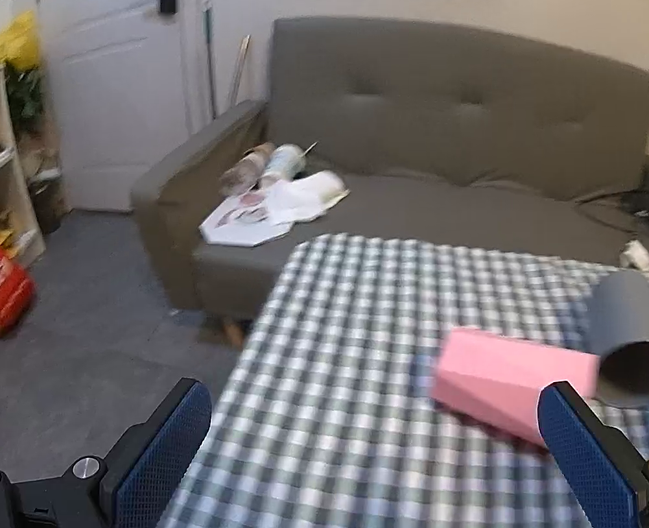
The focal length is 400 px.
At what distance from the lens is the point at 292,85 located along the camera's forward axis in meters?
1.08

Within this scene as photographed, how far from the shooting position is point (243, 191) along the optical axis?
1010 mm

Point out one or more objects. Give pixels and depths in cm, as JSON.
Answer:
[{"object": "pink cup", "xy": [501, 393], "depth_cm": 20.8}, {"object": "checked worktop", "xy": [363, 480], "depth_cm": 20.9}, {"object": "grey sofa", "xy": [453, 130], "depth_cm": 101.4}]

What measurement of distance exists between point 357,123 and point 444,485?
1.01 m

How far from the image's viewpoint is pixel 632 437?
0.20 metres

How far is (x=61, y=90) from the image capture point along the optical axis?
1.35 metres

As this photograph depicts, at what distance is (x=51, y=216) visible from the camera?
61.13 inches

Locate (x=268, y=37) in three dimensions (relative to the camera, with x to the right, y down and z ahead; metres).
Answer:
(-0.194, -0.708, 1.106)

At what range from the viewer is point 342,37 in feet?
3.25

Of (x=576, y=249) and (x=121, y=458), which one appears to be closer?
(x=121, y=458)

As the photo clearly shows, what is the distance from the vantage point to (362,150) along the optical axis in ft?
3.58

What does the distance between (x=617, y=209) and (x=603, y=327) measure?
38.43 inches

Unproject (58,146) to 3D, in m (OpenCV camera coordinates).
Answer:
(-1.273, -0.546, 1.518)

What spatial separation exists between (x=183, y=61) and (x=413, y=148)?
2.790ft

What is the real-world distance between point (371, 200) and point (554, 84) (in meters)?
0.62

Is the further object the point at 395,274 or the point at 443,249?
the point at 443,249

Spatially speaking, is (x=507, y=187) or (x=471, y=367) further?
(x=507, y=187)

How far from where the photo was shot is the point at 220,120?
105.8cm
